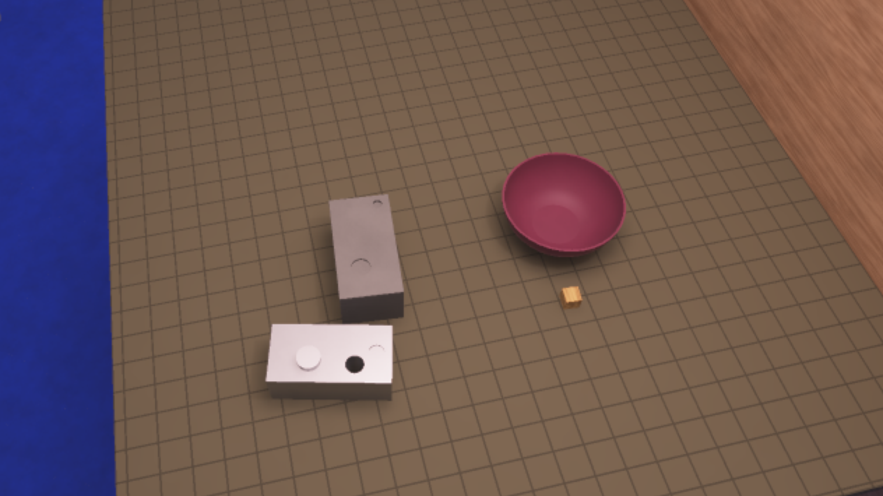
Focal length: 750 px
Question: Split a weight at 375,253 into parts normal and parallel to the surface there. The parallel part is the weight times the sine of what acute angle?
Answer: 1 degree

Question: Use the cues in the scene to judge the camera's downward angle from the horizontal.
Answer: 57 degrees

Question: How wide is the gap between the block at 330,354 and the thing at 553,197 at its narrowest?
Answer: 22 cm

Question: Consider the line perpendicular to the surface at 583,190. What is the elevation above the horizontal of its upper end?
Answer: 41 degrees

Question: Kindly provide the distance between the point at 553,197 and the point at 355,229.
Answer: 32 cm

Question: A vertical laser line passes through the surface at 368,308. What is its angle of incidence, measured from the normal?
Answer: 90 degrees

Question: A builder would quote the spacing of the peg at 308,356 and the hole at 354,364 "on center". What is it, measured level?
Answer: 6 cm

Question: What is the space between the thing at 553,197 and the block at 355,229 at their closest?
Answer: 16 cm

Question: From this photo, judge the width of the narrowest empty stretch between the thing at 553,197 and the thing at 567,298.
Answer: 4 cm

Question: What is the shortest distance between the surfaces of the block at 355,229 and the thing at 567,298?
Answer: 22 cm

